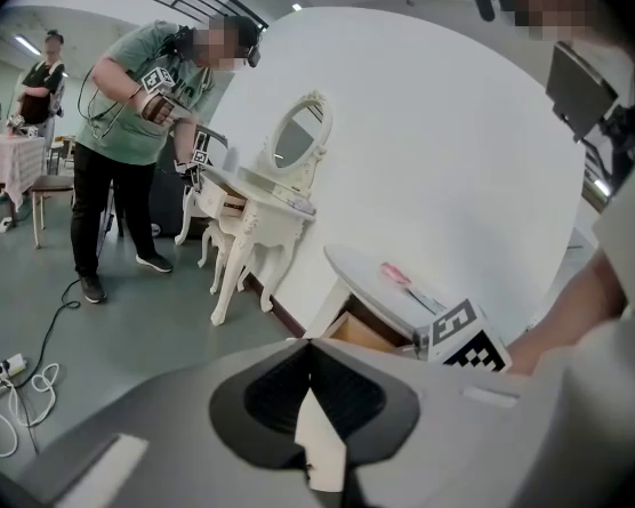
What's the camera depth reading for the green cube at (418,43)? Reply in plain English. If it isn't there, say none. none
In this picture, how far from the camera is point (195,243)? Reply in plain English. 1489mm, roughly.
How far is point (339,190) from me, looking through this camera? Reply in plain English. That's 978mm.
